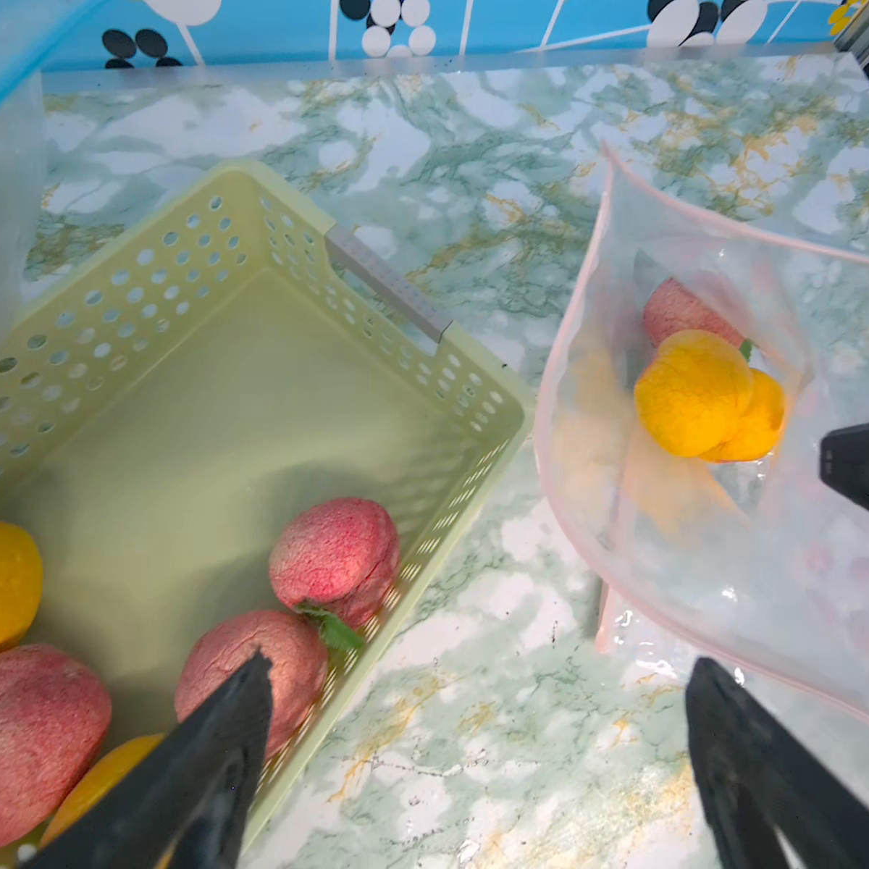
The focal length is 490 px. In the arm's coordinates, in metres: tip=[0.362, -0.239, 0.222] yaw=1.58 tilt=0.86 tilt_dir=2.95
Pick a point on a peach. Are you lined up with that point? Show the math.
Peach: pixel (1, 746)
Going straight down, the gripper lands at: (389, 634)
Gap right in the picture ≈ -0.157 m
Gap up in the picture ≈ -0.036 m
Picture right, in the arm's axes = (cos(yaw), sin(yaw)) = (cos(1.58), sin(1.58)) = (-0.009, 1.000)
Picture up, in the arm's axes = (-sin(yaw), cos(yaw)) = (-1.000, -0.009)
Move = gap right × picture right + gap up × picture up = -0.157 × (-0.009, 1.000) + (-0.036) × (-1.000, -0.009) = (0.037, -0.157) m
Target = tip + move = (0.362, -0.239) + (0.037, -0.157) = (0.399, -0.396) m
Distance to move = √(0.037² + (-0.157)²) = 0.161 m
Lined up (within 0.02 m)? 0.161 ≥ 0.02, so no
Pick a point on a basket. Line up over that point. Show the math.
Basket: pixel (204, 390)
Going straight down, the gripper lands at: (389, 634)
Gap right in the picture ≈ -0.123 m
Gap up in the picture ≈ 0.132 m
Picture right, in the arm's axes = (cos(yaw), sin(yaw)) = (cos(1.58), sin(1.58)) = (-0.009, 1.000)
Picture up, in the arm's axes = (-sin(yaw), cos(yaw)) = (-1.000, -0.009)
Move = gap right × picture right + gap up × picture up = -0.123 × (-0.009, 1.000) + 0.132 × (-1.000, -0.009) = (-0.131, -0.124) m
Target = tip + move = (0.362, -0.239) + (-0.131, -0.124) = (0.231, -0.363) m
Distance to move = √((-0.131)² + (-0.124)²) = 0.180 m
Lined up already (within 0.02 m)? 0.180 ≥ 0.02, so no
